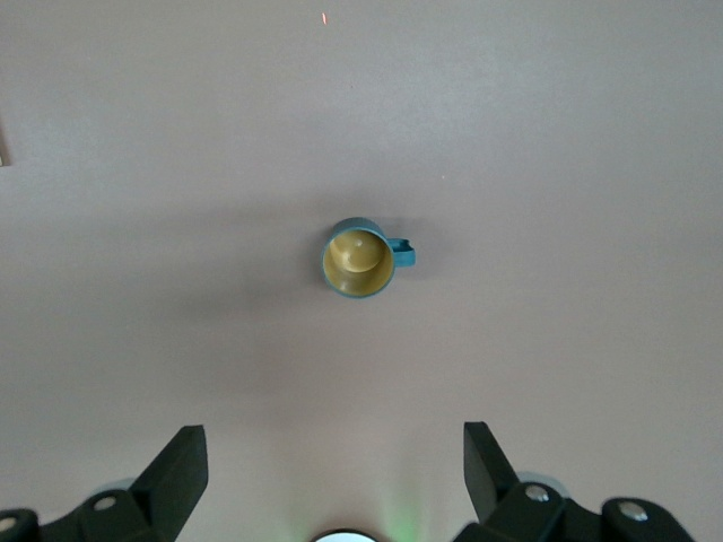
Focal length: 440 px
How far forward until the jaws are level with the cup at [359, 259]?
412 millimeters
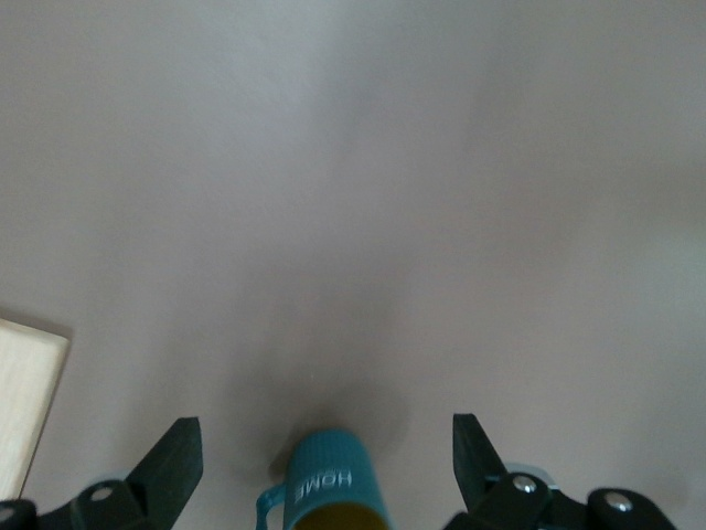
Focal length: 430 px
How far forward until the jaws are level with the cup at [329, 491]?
111 millimeters
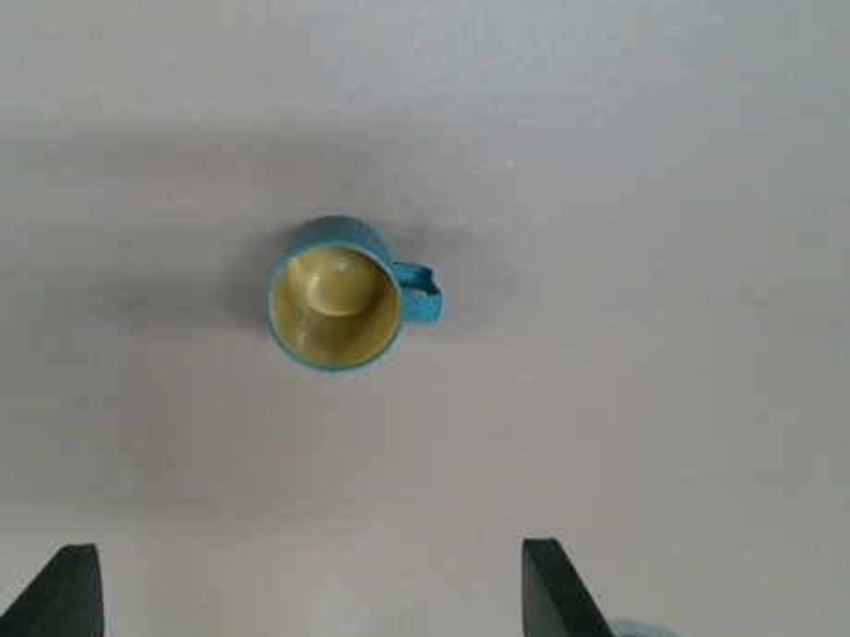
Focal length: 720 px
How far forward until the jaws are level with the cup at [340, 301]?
349 millimeters
